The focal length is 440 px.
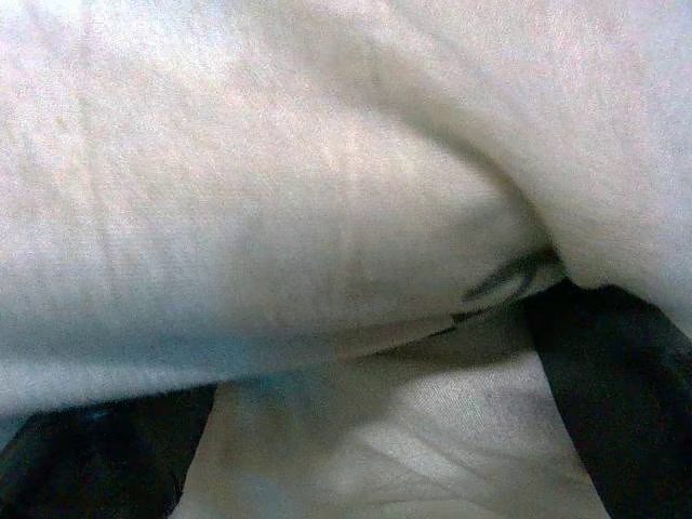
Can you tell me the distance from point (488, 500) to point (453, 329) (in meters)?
0.040

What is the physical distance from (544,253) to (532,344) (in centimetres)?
3.5

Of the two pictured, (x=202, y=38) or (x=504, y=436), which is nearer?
(x=202, y=38)

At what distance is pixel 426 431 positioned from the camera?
9.5 centimetres

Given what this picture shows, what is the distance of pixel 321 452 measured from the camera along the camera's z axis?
98 millimetres

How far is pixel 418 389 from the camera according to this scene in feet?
0.306

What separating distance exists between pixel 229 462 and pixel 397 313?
2.30 inches

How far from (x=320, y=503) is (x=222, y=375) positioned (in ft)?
0.168

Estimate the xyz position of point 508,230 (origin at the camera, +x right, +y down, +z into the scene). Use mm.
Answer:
(22, -4, 60)

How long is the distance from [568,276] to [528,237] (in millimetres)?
12

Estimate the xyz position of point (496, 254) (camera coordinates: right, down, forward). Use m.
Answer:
(0.020, -0.001, 0.061)

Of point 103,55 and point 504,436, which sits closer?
point 103,55

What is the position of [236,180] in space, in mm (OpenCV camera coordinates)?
(-14, -10, 54)

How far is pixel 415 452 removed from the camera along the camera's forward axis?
0.319 ft

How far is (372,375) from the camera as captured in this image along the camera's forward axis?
3.68 inches

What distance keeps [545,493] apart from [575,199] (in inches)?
2.73

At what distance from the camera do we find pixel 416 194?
0.056 metres

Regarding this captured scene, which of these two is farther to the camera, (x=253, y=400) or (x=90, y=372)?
(x=253, y=400)

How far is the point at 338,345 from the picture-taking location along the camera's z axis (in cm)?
6.9

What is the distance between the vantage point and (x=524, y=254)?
0.208 feet

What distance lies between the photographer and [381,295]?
0.200 ft
